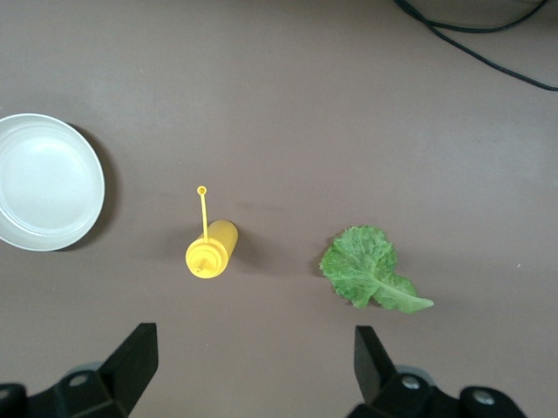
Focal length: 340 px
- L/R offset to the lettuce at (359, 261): Right: 0.131 metres.
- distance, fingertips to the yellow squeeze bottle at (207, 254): 0.214 metres.
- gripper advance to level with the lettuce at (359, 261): 0.336 metres.
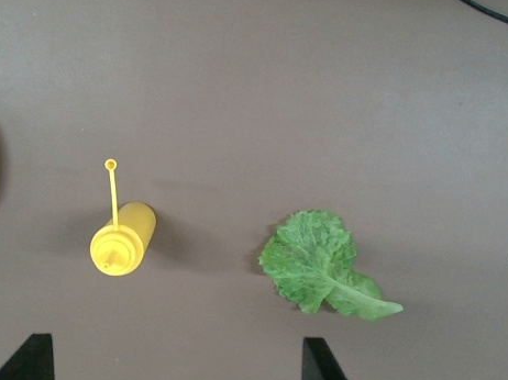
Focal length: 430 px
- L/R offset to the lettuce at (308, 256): Right: 0.131 metres.
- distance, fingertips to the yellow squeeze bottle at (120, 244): 0.214 metres.
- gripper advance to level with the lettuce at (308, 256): 0.335 metres.
